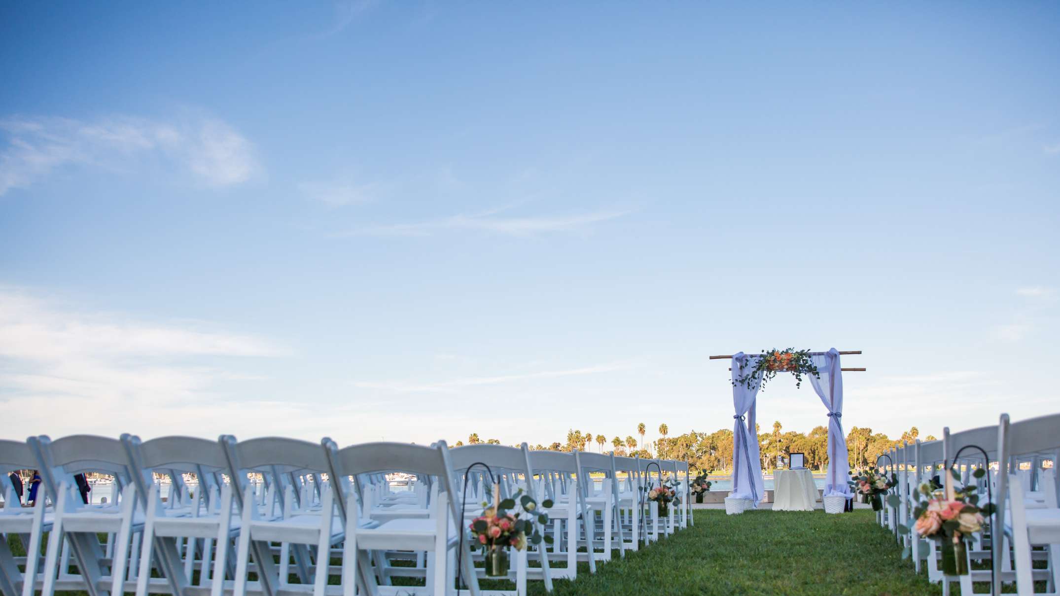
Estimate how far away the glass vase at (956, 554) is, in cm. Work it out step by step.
Endpoints: (956, 537), (956, 575)
Real size: about 15.8 cm
Apparent size = 575 - 537 = 38 px
Focal length: about 660 px
Depth = focal length * real size / apparent size = 660 * 15.8 / 38 = 274.4 cm
